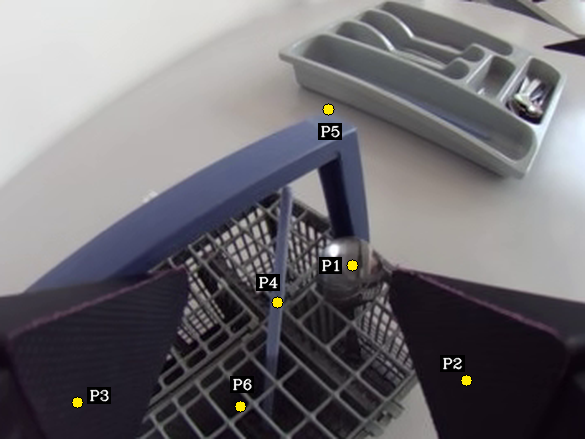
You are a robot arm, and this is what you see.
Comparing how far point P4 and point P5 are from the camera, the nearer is point P4.
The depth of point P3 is 5 cm.
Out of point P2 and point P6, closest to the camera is point P2.
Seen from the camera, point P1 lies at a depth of 16 cm.
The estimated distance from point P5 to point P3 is 47 cm.
